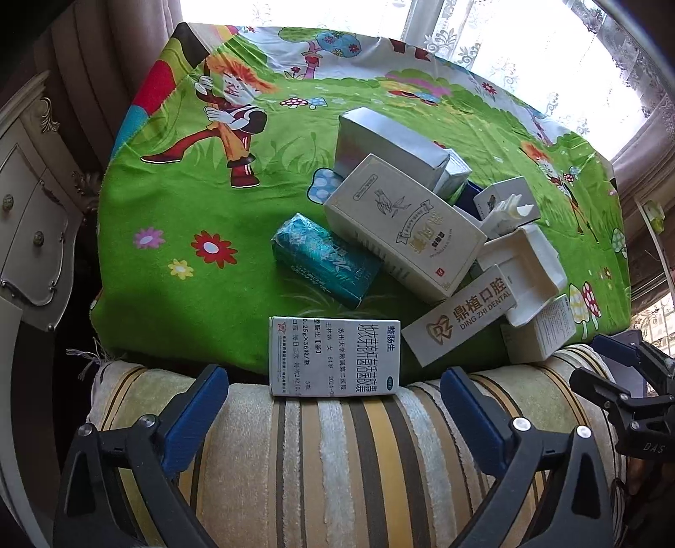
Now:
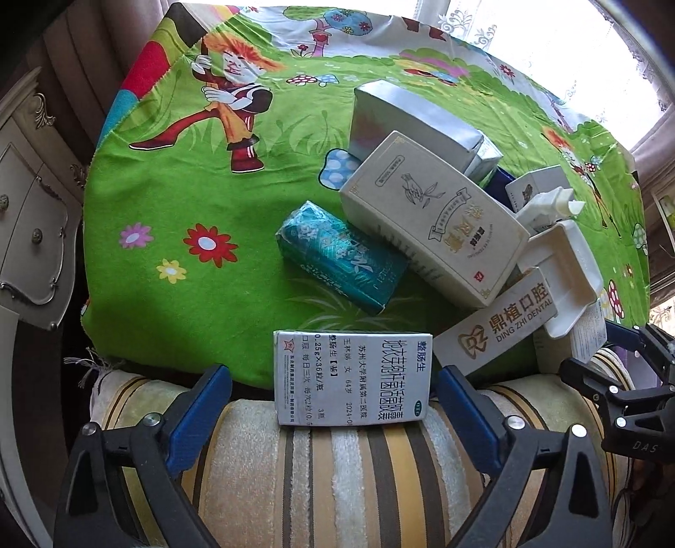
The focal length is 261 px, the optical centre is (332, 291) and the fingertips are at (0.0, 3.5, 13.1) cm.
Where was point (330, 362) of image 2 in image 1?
[315, 341]
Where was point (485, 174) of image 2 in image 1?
[456, 188]
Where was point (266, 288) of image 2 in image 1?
[262, 286]
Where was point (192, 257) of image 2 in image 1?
[198, 259]
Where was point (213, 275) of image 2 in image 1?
[216, 274]
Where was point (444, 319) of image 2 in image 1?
[413, 311]
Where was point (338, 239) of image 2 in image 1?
[323, 244]
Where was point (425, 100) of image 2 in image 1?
[401, 125]
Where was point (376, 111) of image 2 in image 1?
[357, 136]
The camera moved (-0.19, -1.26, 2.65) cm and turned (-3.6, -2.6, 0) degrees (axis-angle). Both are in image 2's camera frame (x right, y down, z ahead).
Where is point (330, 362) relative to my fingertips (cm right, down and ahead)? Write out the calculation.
In image 1: (315, 341)
Lens distortion: small
Corrected for the turn = (315, 341) rotated by (3.6, 2.6, 0) degrees = (327, 324)
Parallax in y = 324 - 362 = -38 px
Pixels from centre = 324 - 291 = 33 px
Depth = (focal length * move down - pixels from centre * move ahead) / parallax = (261 * (-1.26) - 33 * 2.65) / (-38) = (-328.86 - 87.45) / (-38) = -416.31 / (-38) = 11.0 cm
Right of the camera = (x - centre x) * depth / focal length = (330 - 332) * 11.0 / 261 = -0.1 cm
Down from the camera = (y - centre y) * depth / focal length = (362 - 291) * 11.0 / 261 = 3.0 cm
From the fingertips = (right, down, depth) - fingertips = (-0.1, 3.0, 11.0) - (0.0, 3.5, 13.1) = (-0.1, -0.5, -2.1) cm
Would the fingertips close on that exact spot? yes
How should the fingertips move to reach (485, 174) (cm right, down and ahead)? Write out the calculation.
In image 1: (456, 188)
Lens distortion: too large to triangulate
Estimated depth: about 18.2 cm
Right of the camera: about 13.3 cm
Down from the camera: about -10.2 cm
From the fingertips = (right, down, depth) - fingertips = (13.3, -10.2, 18.2) - (0.0, 3.5, 13.1) = (13.3, -13.7, 5.1) cm
Would the fingertips close on that exact spot? no
